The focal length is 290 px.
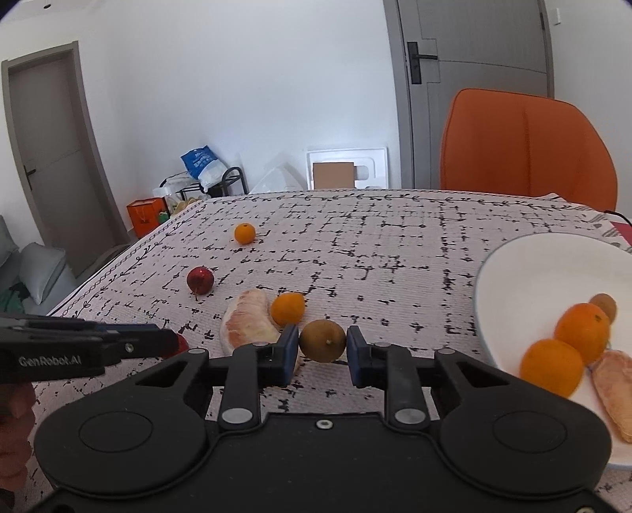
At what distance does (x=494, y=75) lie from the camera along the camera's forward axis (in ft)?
3.57

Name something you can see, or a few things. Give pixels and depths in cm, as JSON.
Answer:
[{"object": "white plate", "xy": [525, 272], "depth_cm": 18.6}, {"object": "orange chair", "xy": [525, 150], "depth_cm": 53.1}, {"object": "brown kiwi-like fruit", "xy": [322, 340], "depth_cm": 12.3}]

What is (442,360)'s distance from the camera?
8.2 centimetres

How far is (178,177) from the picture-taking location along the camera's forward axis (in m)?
1.78

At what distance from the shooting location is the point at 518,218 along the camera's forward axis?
292 millimetres

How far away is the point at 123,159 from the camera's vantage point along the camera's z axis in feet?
6.72

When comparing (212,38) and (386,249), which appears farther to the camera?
(212,38)

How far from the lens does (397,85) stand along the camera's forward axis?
4.228ft

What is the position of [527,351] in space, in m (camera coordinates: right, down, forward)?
(0.110, 0.049, 0.128)

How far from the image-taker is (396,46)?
1170 mm

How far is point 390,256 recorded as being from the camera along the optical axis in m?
0.27

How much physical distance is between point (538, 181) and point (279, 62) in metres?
1.48

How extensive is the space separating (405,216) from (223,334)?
234 millimetres

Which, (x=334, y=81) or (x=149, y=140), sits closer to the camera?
(x=334, y=81)

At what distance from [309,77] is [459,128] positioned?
3.969 feet

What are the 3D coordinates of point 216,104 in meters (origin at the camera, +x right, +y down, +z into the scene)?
(-0.698, -1.008, 1.623)

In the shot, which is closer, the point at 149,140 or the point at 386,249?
the point at 386,249

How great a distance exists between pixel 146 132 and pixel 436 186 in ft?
6.98
